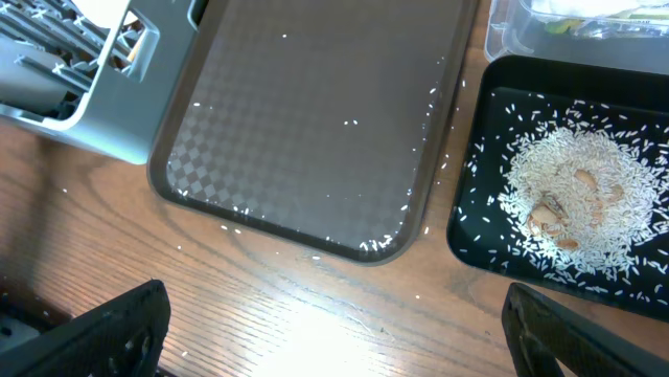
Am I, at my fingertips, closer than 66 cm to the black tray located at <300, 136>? yes
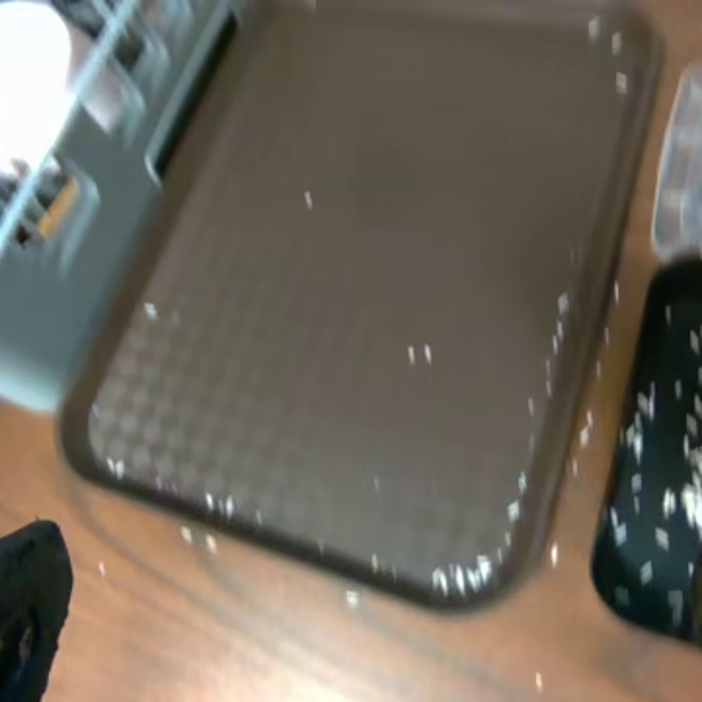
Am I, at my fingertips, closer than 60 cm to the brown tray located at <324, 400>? yes
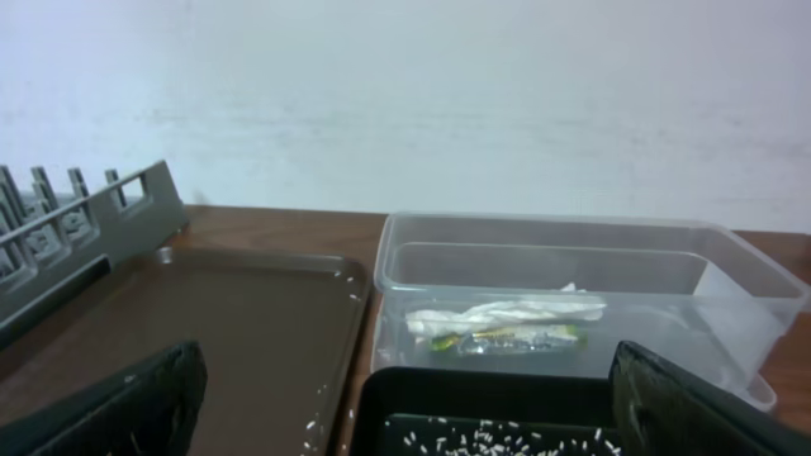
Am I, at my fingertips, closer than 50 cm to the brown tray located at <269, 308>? yes
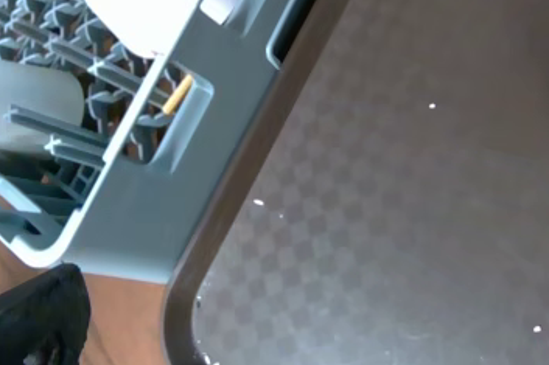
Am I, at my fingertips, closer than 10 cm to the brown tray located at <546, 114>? no
